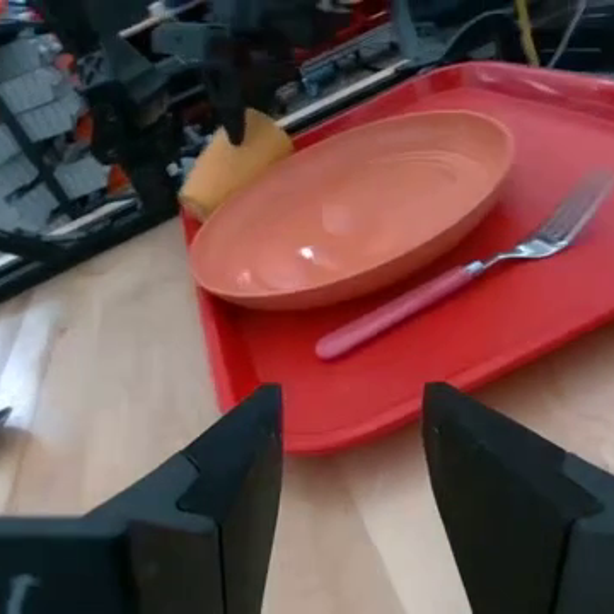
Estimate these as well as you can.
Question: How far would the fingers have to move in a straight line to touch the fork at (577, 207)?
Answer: 27.6 centimeters

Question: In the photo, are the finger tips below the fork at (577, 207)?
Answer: yes

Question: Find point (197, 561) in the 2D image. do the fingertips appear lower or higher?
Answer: higher

